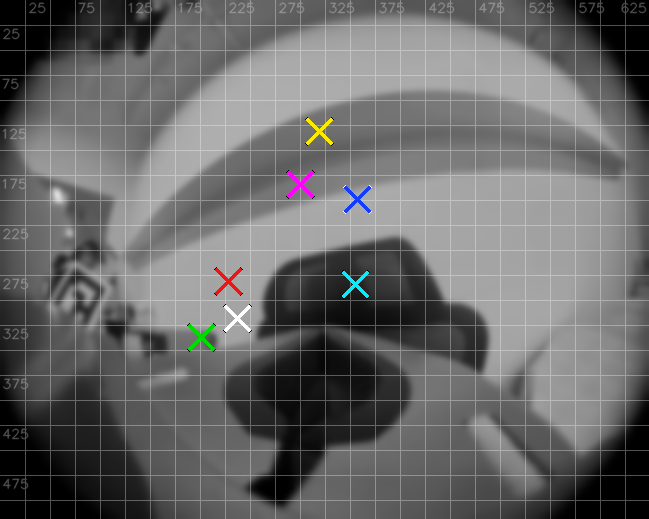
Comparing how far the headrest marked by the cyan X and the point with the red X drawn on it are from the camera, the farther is the point with the red X drawn on it.
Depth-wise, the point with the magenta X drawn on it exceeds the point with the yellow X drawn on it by 111 mm.
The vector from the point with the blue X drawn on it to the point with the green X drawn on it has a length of 440 mm.
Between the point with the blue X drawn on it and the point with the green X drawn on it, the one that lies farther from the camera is the point with the blue X drawn on it.
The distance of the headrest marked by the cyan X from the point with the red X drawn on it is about 466 mm.
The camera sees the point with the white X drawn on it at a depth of 482 mm.
